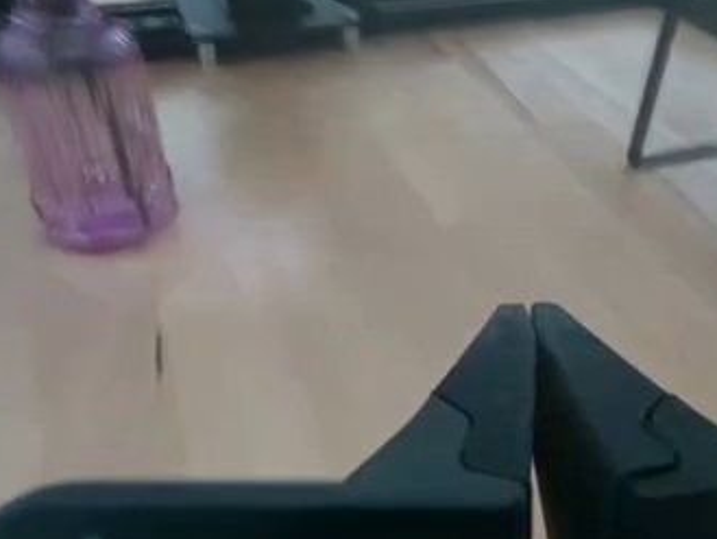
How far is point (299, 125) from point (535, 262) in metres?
0.183

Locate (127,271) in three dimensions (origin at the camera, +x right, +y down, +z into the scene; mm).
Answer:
(-105, 0, 345)

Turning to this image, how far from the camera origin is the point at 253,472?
0.854 ft

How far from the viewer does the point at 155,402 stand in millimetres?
286

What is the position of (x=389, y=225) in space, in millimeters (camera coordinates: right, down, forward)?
(17, -23, 366)

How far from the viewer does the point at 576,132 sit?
0.439m

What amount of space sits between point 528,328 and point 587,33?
54.2 centimetres

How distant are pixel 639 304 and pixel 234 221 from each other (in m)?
0.205

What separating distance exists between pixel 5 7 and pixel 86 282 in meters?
0.241

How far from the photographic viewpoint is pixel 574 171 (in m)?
0.403

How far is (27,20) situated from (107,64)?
33 mm

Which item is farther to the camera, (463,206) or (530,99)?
(530,99)

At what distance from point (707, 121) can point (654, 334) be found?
223 mm

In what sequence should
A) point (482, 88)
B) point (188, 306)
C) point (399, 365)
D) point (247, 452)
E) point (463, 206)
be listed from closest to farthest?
point (247, 452), point (399, 365), point (188, 306), point (463, 206), point (482, 88)

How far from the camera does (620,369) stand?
0.078 metres

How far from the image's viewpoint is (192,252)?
355mm

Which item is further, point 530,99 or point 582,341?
point 530,99

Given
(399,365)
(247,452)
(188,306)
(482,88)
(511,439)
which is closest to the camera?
(511,439)

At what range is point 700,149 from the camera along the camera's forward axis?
42.0 centimetres

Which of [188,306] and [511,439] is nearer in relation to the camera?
[511,439]

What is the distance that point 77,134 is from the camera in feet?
1.042

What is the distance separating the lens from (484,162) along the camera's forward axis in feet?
1.355

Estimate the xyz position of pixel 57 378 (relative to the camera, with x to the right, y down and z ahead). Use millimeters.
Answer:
(-115, 42, 297)
